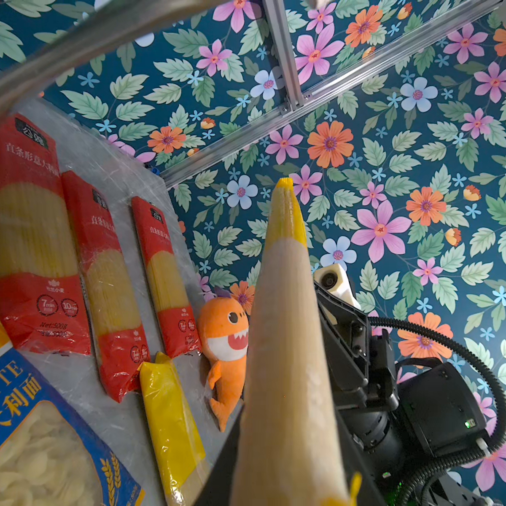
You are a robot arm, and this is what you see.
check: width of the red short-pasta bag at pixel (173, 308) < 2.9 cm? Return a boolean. False
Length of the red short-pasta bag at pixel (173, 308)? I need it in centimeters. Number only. 27.9
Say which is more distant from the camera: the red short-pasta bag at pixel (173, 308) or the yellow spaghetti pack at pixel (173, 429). red short-pasta bag
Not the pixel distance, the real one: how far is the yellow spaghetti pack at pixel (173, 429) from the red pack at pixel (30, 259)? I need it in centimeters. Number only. 25.4
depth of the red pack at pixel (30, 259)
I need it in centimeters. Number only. 29.2
